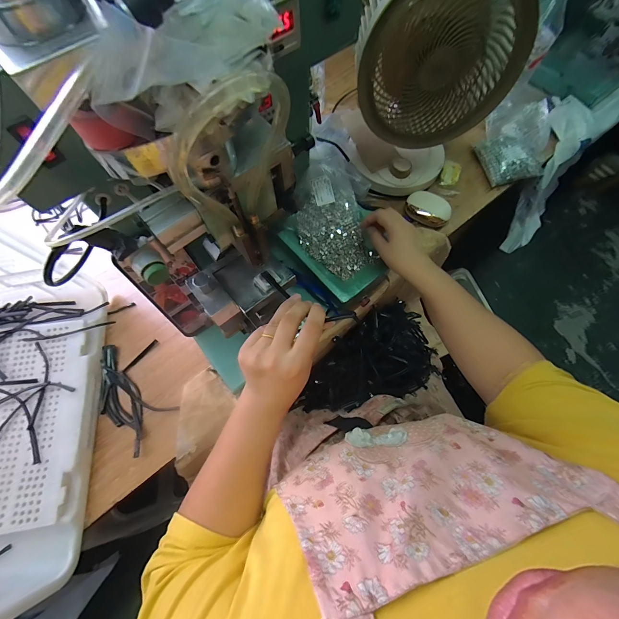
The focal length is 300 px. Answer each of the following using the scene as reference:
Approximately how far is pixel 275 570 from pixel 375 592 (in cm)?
7.3

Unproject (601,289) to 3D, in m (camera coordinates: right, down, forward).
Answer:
(1.383, -0.094, 1.403)

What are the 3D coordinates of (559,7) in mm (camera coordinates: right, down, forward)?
(452, -546, 535)

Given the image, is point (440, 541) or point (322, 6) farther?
point (322, 6)

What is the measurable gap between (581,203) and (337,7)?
2.053 metres

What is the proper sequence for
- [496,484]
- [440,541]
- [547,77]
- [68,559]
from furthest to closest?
[547,77] > [68,559] > [496,484] > [440,541]

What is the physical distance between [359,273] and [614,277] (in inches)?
65.79

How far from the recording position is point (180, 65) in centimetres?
13.2

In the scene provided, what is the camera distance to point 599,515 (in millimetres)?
197

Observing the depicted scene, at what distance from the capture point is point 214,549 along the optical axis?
286 millimetres

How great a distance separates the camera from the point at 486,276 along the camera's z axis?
4.721ft

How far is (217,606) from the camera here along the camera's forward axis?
20.9 cm

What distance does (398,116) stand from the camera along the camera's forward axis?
533 mm

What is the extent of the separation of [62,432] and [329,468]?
405 mm

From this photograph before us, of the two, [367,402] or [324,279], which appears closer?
[324,279]

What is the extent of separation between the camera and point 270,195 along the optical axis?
266mm

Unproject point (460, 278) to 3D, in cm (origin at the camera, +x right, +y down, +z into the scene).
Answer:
(53.5, -11.2, 105.1)

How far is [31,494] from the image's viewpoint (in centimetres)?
39.9

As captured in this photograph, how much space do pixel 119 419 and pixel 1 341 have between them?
235mm

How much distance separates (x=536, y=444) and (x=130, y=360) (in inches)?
22.16

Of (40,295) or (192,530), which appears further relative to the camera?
(40,295)

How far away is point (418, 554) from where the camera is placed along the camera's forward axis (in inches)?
7.81

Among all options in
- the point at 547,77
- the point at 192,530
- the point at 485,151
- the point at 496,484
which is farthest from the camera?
the point at 547,77
